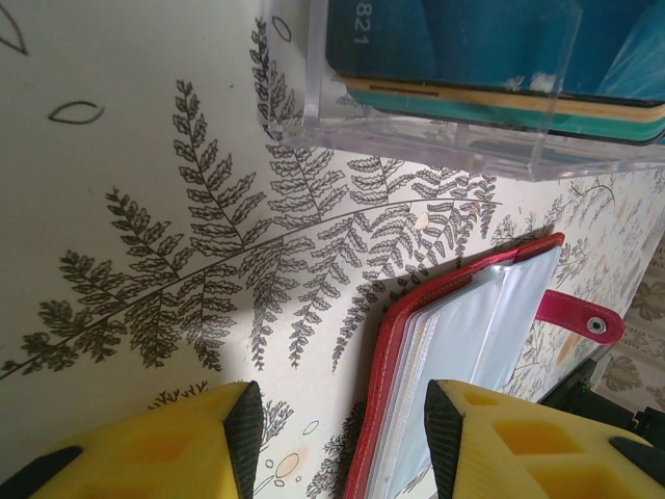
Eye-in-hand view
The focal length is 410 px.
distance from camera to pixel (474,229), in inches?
6.3 inches
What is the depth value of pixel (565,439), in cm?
6.4 centimetres
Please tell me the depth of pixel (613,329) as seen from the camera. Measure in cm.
22.1 centimetres
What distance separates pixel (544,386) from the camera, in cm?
38.7 centimetres
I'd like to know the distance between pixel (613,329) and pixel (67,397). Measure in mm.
251 millimetres
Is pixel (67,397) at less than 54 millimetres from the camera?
No
